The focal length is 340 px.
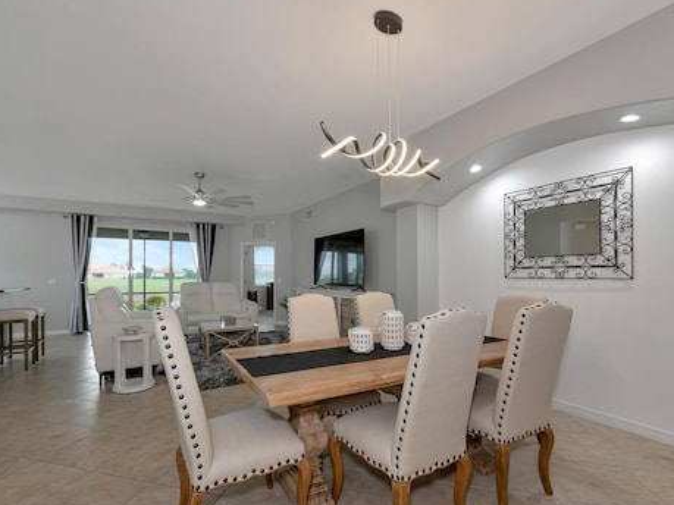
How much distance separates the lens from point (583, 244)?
2.91 metres

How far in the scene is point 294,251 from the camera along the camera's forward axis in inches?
301

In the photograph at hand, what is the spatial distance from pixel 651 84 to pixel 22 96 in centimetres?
442

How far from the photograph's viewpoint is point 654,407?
2504mm

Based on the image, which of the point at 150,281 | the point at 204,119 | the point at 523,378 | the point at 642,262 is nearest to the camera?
the point at 523,378

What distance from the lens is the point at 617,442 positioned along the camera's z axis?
8.00 feet

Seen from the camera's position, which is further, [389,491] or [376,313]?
[376,313]

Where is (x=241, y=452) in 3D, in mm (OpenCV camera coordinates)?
(-401, 839, 1345)

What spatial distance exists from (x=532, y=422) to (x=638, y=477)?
0.93m

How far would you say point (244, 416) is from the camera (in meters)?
1.68

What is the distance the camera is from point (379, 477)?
1967mm

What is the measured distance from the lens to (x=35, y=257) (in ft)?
21.1

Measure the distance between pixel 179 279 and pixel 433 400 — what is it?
7.84m

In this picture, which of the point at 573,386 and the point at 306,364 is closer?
the point at 306,364

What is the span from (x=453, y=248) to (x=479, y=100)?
5.25ft

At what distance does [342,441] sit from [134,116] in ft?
10.7

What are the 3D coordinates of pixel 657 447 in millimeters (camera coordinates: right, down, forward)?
(2210, 1361, 2385)

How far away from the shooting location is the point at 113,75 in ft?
8.10

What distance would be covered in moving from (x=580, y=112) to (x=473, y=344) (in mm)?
1874

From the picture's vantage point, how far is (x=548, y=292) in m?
3.12

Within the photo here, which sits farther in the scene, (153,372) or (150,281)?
(150,281)

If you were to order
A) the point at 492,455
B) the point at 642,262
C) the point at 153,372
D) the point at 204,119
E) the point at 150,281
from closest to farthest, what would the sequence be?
the point at 492,455
the point at 642,262
the point at 204,119
the point at 153,372
the point at 150,281

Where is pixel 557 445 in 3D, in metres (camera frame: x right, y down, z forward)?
(1.54, 1.37, 2.39)
